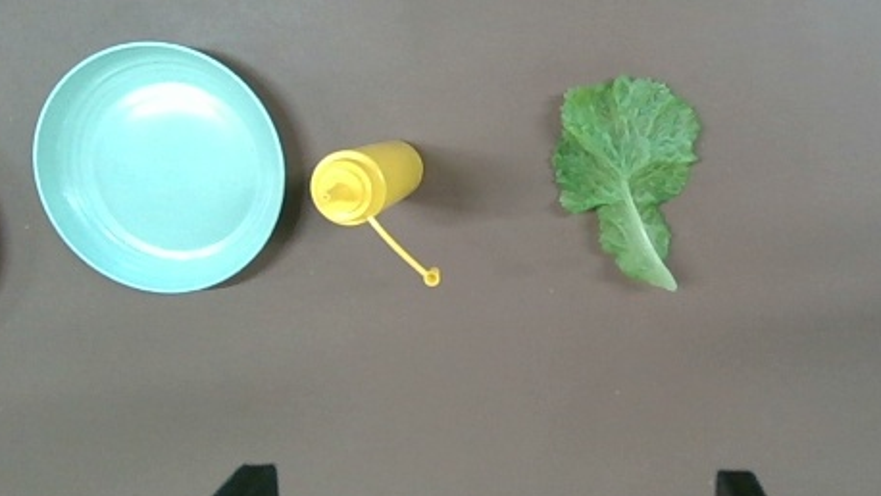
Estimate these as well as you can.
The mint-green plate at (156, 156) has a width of 20 cm.
